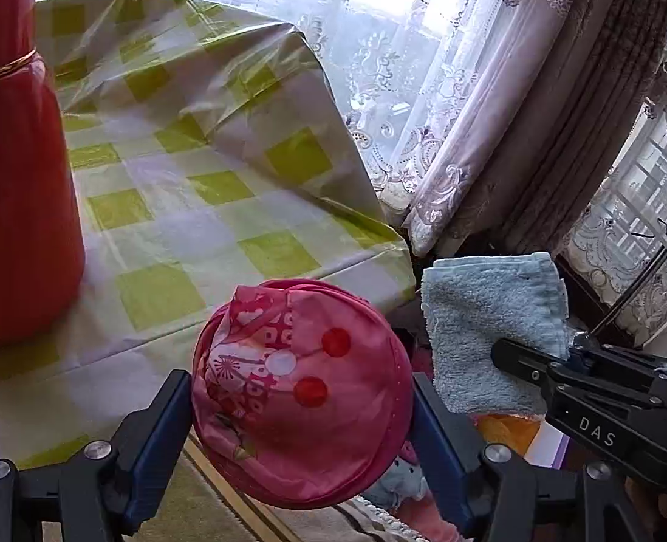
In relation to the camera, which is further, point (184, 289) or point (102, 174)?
point (102, 174)

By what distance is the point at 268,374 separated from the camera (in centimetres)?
10.2

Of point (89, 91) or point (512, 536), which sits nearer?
point (512, 536)

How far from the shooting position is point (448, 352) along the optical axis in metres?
0.228

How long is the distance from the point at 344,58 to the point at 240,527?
3.142ft

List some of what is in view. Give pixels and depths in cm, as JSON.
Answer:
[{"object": "pink pouch", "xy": [300, 392], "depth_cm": 9.9}]

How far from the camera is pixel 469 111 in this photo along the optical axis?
43.55 inches

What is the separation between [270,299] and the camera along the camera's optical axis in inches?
4.49

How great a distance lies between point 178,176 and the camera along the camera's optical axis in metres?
0.363

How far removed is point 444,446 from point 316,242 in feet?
0.943

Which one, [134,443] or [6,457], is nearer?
[134,443]

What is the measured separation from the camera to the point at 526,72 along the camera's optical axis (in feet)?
2.877

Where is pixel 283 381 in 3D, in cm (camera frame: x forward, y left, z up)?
(10.1, 1.3, -3.1)

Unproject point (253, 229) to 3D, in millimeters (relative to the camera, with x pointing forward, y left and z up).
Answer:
(340, 74, 38)

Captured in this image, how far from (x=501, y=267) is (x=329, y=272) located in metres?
0.157

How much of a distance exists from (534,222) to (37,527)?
188.2cm

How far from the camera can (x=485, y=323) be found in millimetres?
216

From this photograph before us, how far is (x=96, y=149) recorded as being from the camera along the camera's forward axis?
35.6 centimetres
